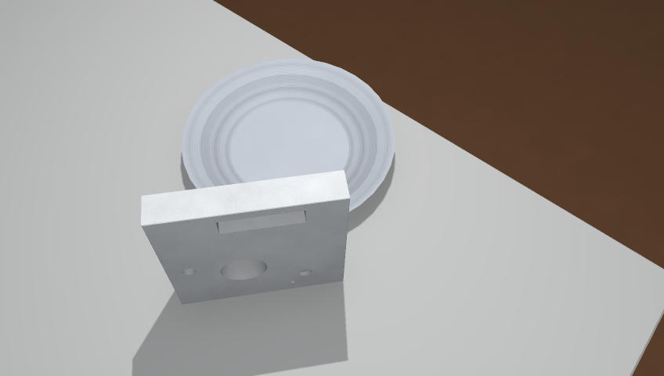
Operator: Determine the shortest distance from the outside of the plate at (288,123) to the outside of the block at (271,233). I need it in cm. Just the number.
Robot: 2
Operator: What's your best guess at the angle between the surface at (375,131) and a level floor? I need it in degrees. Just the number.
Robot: 27
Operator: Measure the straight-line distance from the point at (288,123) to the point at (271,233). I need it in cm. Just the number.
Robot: 21
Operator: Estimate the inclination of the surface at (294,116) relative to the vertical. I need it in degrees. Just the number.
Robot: 90
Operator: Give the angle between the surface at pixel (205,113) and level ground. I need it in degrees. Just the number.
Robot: 27
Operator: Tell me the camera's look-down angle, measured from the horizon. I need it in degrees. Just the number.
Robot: 57
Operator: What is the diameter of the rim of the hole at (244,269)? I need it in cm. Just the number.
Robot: 4
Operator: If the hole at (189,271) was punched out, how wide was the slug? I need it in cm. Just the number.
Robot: 1
